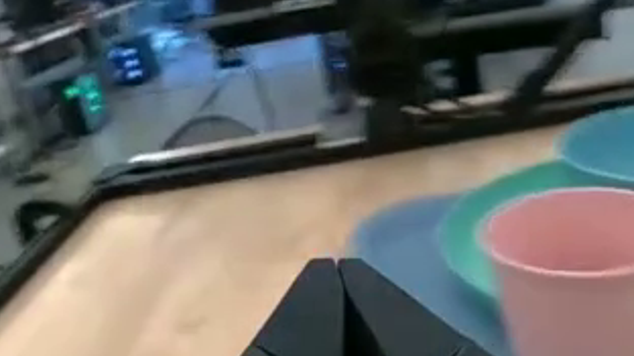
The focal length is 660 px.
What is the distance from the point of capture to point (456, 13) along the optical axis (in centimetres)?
112.6

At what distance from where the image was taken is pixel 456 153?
0.739m

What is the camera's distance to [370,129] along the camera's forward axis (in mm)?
781

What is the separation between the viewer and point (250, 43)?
1246mm

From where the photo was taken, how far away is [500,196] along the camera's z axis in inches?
20.99

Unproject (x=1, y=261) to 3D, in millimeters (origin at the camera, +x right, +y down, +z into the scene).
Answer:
(-1474, 389, 2971)

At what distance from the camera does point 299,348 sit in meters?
0.074

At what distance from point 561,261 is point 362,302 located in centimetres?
25.5

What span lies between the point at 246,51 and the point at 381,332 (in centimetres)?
127.1

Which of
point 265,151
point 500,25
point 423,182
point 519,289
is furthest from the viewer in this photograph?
point 500,25

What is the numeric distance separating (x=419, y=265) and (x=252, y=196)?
0.887 ft

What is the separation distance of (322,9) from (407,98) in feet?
0.646

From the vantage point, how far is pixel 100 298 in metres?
0.574

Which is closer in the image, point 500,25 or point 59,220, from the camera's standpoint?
point 59,220

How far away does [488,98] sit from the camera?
32.37 inches

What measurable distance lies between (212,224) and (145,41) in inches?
184.86

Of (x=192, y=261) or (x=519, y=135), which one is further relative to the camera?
(x=519, y=135)

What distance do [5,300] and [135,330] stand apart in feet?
0.560

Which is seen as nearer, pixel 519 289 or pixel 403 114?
pixel 519 289

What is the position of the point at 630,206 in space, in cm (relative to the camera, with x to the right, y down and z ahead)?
(14.2, 1.3, 30.8)

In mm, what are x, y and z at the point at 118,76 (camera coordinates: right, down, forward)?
(-1579, -809, 5126)

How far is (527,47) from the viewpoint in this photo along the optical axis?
1.076 meters

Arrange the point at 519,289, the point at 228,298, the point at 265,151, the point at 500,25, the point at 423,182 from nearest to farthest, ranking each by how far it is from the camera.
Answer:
the point at 519,289 → the point at 228,298 → the point at 423,182 → the point at 265,151 → the point at 500,25
